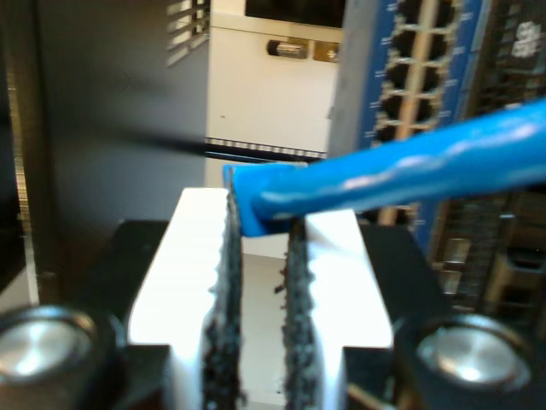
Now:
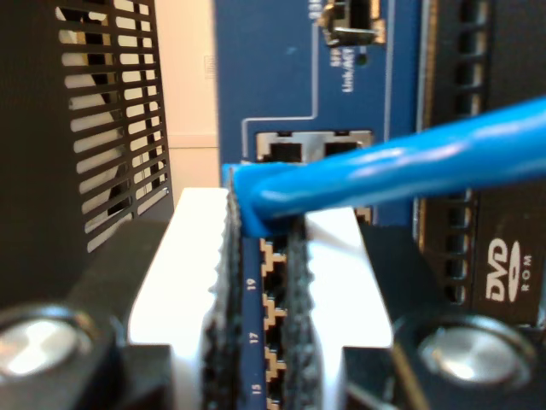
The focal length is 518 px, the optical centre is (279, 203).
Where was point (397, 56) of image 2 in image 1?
out of view
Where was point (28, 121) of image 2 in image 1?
out of view
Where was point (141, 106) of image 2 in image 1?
out of view
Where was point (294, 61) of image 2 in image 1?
out of view
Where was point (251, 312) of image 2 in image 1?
[374, 74]
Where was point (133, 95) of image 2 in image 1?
out of view
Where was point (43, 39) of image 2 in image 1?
out of view
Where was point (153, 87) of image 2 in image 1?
out of view
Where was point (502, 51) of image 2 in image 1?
out of view
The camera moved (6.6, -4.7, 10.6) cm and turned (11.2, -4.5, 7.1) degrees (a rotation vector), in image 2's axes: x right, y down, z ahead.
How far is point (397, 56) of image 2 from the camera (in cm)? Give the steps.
Match in image 1: out of view, so can't triangulate
Estimated depth ≈ 11.6 cm
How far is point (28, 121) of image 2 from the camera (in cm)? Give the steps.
Match in image 1: out of view, so can't triangulate
Estimated depth ≈ 31.3 cm
